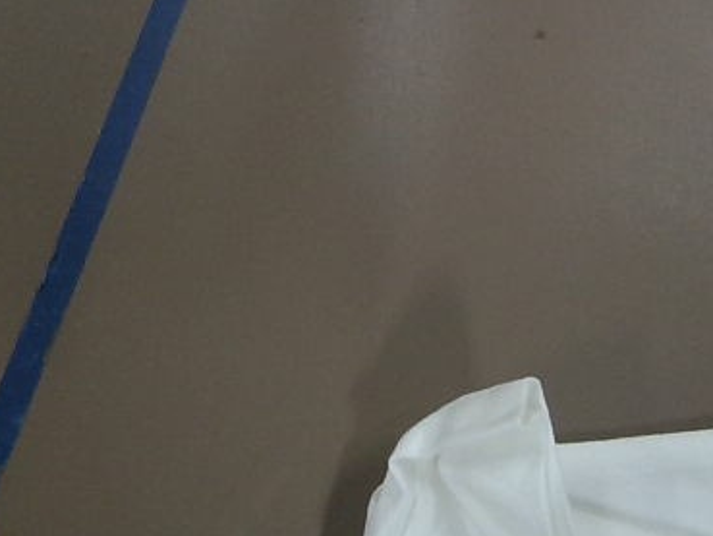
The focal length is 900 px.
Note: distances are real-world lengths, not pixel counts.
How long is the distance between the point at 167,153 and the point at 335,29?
0.069m

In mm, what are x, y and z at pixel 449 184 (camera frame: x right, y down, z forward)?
(30, -27, 290)

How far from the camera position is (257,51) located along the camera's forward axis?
293 millimetres

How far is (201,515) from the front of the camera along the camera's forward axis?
0.864ft

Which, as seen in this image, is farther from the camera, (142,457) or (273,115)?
(273,115)

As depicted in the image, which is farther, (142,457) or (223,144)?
(223,144)

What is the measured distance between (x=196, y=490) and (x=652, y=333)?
14.9 cm

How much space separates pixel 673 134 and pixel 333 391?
0.145 m

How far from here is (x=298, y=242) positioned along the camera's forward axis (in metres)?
0.282

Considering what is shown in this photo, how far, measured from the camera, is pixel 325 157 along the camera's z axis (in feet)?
0.946

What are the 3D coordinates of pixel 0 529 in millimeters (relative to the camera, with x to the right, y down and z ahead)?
(-98, 72, 258)

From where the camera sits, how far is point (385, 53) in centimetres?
29.8

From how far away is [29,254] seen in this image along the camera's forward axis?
274mm

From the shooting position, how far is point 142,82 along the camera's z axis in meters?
0.288

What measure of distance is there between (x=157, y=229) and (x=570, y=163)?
0.444ft

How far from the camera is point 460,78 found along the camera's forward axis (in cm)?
29.8

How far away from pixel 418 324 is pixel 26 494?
12.2 cm

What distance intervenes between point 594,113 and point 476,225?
5.9cm

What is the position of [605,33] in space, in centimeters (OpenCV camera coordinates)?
(8.7, -8.2, 30.7)

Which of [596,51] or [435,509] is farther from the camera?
[596,51]

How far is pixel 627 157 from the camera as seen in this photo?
0.978 ft
